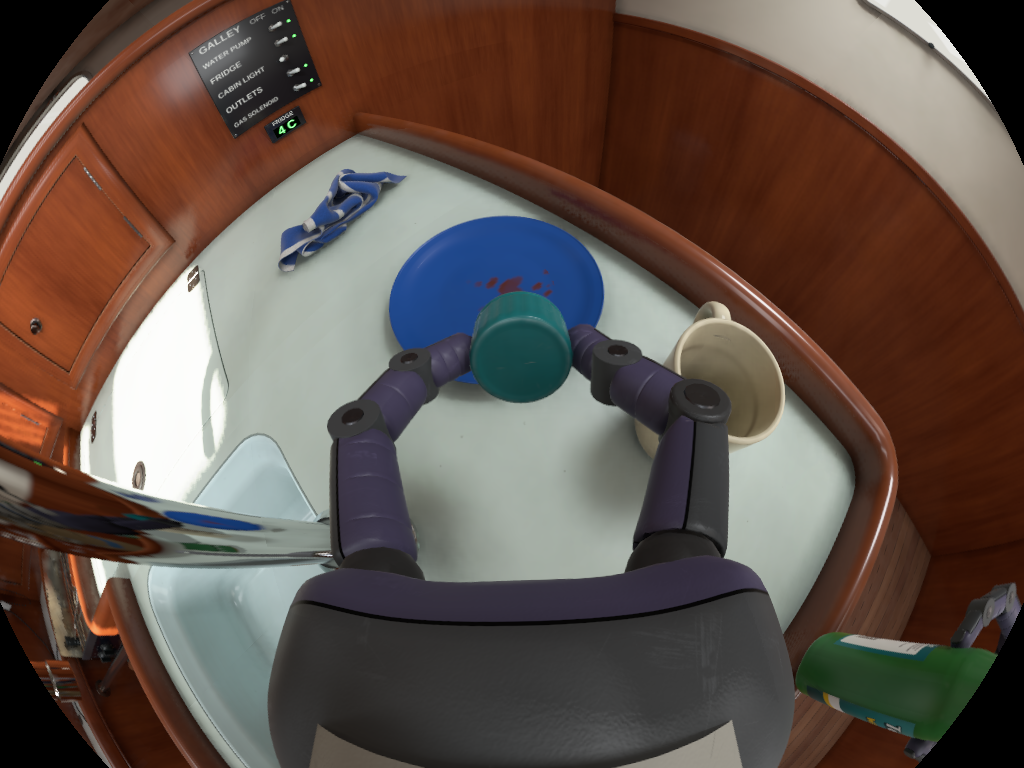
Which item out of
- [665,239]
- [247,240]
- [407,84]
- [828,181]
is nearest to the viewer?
[665,239]

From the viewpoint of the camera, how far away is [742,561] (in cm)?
19.8

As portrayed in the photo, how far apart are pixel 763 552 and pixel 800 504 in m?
0.060

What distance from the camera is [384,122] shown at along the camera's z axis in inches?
17.68

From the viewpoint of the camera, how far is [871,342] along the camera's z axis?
73.8cm

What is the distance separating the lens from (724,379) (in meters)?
0.217

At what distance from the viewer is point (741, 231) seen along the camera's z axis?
98.8cm

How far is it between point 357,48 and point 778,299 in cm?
158.5

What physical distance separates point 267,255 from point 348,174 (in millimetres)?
172

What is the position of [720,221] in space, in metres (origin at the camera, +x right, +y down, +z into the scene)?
(0.820, -0.639, 1.034)

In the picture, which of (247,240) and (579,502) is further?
(247,240)

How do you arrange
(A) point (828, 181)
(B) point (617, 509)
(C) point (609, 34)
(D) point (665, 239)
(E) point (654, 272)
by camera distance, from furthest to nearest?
(C) point (609, 34) → (A) point (828, 181) → (E) point (654, 272) → (D) point (665, 239) → (B) point (617, 509)

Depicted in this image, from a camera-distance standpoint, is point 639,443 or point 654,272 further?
point 654,272

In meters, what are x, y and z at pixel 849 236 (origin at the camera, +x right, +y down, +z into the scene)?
(1.104, -0.483, 0.617)

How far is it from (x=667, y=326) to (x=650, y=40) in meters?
1.202

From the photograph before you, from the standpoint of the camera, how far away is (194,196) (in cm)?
35.8

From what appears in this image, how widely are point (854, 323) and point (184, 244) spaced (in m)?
1.982

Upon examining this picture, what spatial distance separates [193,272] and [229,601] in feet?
1.941

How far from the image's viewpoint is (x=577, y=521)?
22.7 centimetres

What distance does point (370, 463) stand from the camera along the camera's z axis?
0.076 meters

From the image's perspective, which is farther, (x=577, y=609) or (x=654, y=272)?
(x=654, y=272)

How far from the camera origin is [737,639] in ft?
0.087

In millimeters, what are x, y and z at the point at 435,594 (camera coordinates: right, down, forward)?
(-11, 31, 42)
